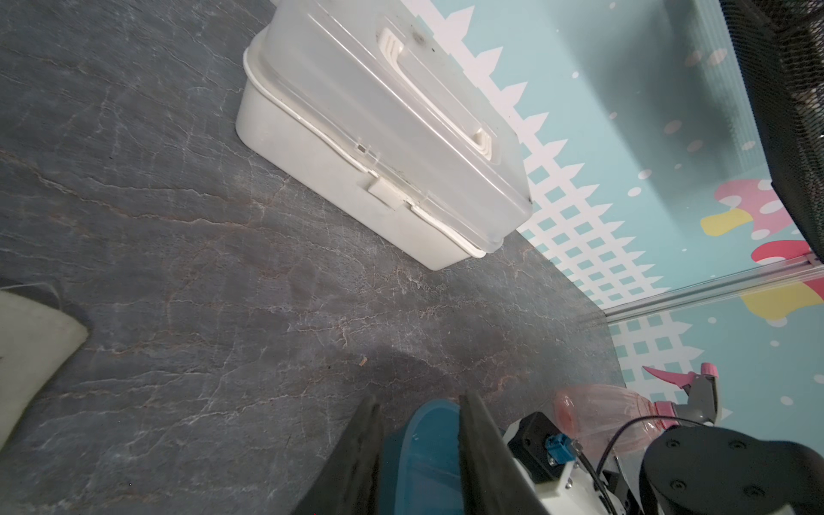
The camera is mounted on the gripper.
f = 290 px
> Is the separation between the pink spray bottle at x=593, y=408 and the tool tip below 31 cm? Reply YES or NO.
NO
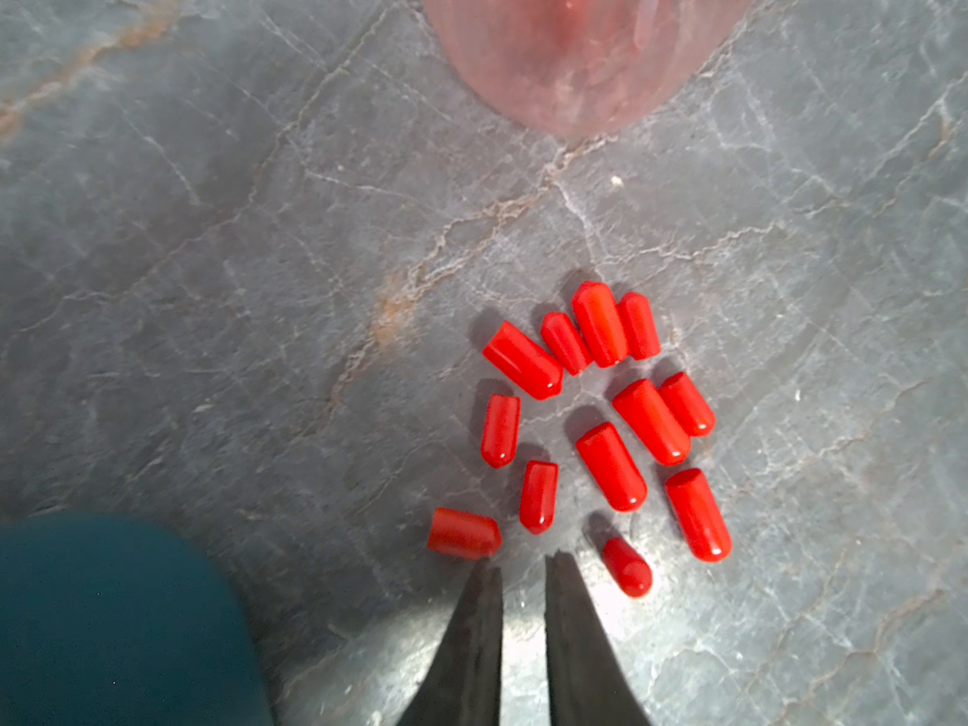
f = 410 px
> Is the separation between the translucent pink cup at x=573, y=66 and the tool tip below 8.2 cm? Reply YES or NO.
NO
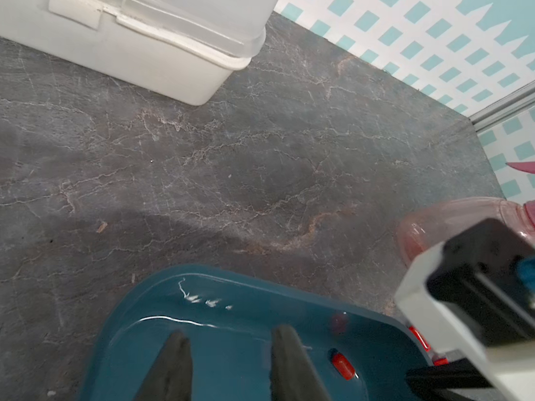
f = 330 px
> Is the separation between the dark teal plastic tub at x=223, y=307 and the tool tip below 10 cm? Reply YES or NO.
NO
